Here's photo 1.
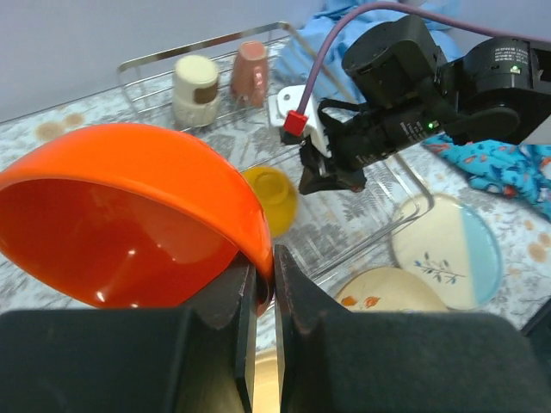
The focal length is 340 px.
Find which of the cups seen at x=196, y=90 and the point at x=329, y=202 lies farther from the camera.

point at x=329, y=202

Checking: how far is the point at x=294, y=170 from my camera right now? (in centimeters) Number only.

58.8

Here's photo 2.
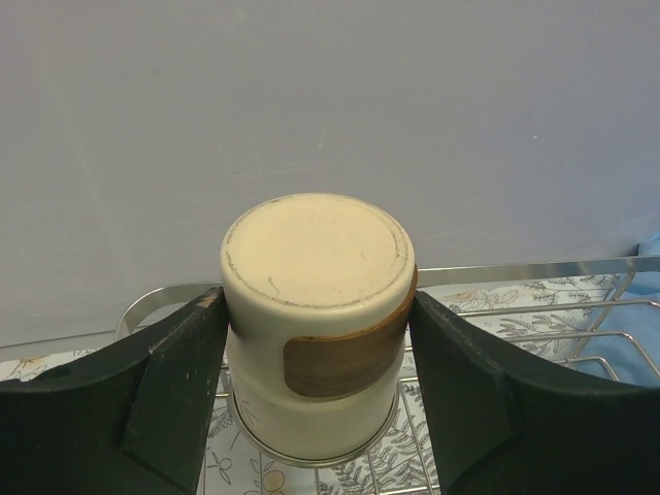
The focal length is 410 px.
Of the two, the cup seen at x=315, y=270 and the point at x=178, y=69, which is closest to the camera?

cup seen at x=315, y=270

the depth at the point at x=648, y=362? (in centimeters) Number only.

25.8

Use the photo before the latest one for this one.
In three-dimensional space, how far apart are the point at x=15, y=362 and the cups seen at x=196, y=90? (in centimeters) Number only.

50.0

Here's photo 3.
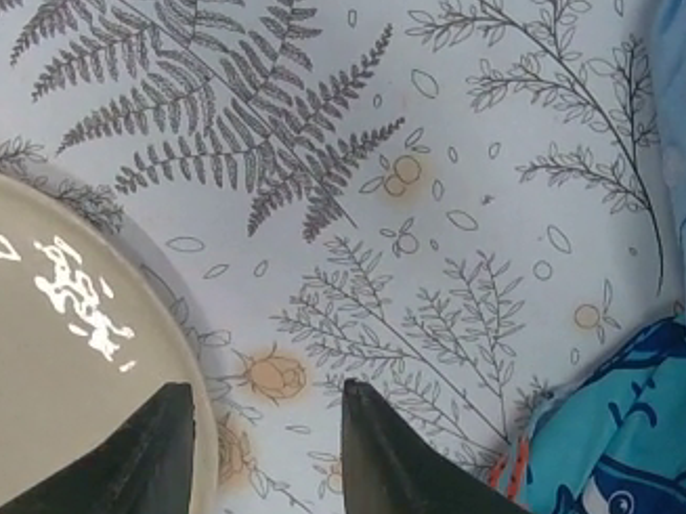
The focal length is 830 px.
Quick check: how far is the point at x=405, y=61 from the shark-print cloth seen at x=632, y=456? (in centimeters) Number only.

14.2

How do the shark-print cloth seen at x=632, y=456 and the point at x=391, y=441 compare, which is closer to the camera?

point at x=391, y=441

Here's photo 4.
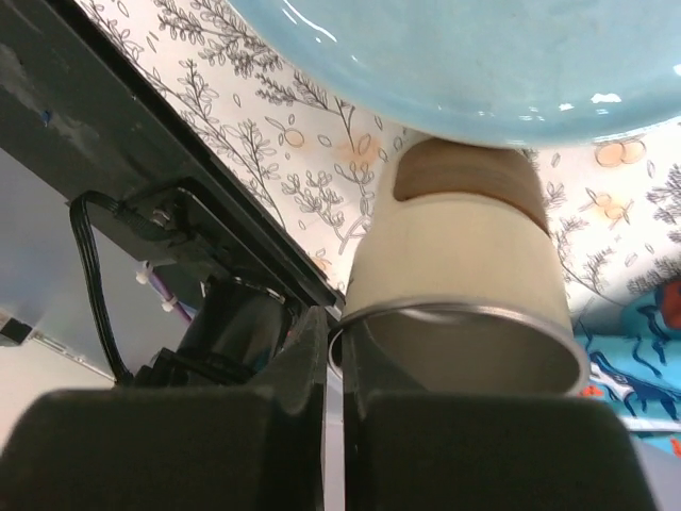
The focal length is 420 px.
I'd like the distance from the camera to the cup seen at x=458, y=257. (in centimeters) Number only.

10.9

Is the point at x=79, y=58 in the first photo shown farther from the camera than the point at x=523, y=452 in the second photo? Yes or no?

yes

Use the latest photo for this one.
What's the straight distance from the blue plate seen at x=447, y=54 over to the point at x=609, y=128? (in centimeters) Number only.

5.6

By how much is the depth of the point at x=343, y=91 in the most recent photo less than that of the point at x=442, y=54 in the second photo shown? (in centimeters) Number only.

7.5

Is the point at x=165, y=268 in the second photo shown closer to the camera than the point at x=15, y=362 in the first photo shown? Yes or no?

no

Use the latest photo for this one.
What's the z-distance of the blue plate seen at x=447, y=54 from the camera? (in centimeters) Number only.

12.9

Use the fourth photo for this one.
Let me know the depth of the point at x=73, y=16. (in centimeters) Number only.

16.7

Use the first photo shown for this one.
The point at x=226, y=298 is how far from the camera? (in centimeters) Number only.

8.6

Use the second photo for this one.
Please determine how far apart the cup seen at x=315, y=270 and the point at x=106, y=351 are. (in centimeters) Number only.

5.6

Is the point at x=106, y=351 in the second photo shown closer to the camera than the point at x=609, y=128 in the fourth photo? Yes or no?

yes

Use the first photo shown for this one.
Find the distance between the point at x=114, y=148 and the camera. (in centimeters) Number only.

9.9

